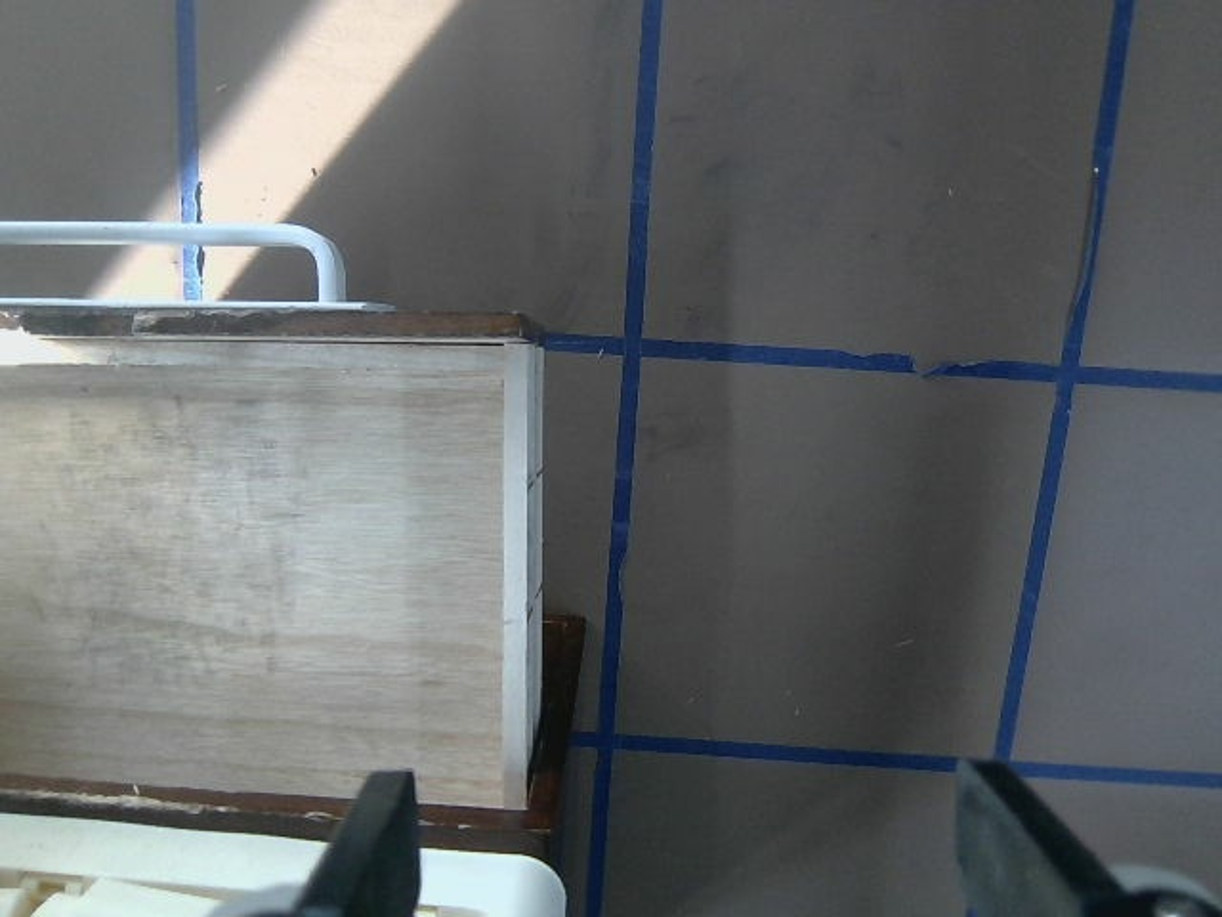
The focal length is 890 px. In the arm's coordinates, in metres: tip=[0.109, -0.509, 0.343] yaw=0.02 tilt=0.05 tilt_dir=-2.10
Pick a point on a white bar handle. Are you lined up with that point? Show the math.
White bar handle: at (14, 234)
Where the gripper would land: (657, 474)
Offset right in the picture ≈ -0.248 m
Offset up in the picture ≈ 0.124 m
Picture right, in the arm's axes = (cos(yaw), sin(yaw)) = (cos(0.02), sin(0.02)) = (1.000, 0.020)
Picture up, in the arm's axes = (-sin(yaw), cos(yaw)) = (-0.020, 1.000)
Move = offset right * picture right + offset up * picture up = -0.248 * (1.000, 0.020) + 0.124 * (-0.020, 1.000) = (-0.250, 0.119) m
Target = tip + move = (0.109, -0.509) + (-0.250, 0.119) = (-0.141, -0.390) m
Length of the move = sqrt((-0.250)^2 + 0.119^2) = 0.277 m
Lined up (within 0.02 m)? 0.277 >= 0.02, so no
